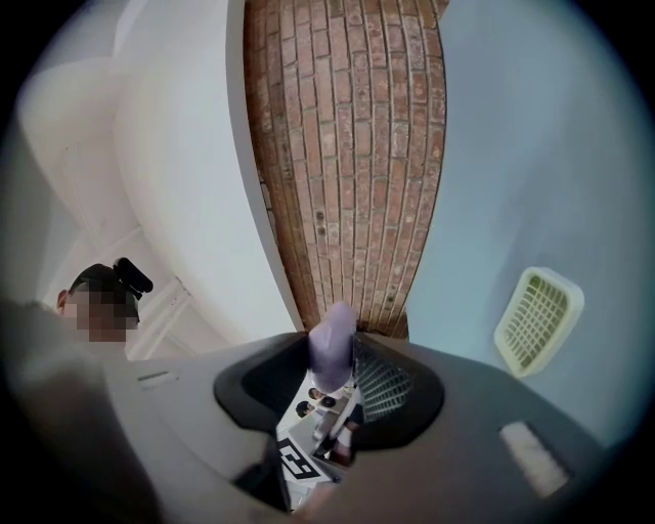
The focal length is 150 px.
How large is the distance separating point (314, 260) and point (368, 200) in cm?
39.0

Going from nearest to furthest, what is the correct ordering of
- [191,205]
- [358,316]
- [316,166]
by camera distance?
[316,166], [191,205], [358,316]

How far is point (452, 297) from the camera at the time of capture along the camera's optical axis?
33.9 centimetres

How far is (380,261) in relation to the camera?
2.193 feet

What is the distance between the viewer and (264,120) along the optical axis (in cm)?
44.2

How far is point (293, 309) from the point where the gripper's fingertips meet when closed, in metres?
0.906

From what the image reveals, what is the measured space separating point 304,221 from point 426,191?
0.490m

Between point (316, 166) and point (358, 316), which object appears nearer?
point (316, 166)

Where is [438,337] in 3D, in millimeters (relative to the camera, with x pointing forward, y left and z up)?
(371, -323, -244)

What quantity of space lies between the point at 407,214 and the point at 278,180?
1.706 ft

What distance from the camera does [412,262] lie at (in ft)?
2.053

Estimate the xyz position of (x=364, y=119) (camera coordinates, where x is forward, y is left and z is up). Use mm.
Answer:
(388, -111, 430)

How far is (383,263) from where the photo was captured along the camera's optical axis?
0.670 meters

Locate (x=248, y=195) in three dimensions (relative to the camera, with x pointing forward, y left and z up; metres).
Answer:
(0.501, 0.295, 0.215)

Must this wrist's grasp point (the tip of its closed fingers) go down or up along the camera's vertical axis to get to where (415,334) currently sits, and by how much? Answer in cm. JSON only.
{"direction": "down", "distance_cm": 27.7}

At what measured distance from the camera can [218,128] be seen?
1.189 ft

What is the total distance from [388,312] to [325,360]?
0.872 metres

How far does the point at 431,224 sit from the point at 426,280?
8.46 inches

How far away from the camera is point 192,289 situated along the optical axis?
3.903 feet

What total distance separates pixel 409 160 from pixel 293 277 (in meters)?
0.797

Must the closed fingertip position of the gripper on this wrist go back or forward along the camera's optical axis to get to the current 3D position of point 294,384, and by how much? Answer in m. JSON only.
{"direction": "back", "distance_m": 0.027}

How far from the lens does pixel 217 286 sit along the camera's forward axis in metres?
0.956

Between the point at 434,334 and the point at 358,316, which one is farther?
the point at 358,316

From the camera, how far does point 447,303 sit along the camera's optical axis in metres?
0.359

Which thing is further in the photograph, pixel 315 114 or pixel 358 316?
pixel 358 316

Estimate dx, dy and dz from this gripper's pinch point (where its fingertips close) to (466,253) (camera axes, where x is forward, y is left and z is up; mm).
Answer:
(194, -335, 58)

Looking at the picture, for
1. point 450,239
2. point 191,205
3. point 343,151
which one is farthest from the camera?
point 191,205
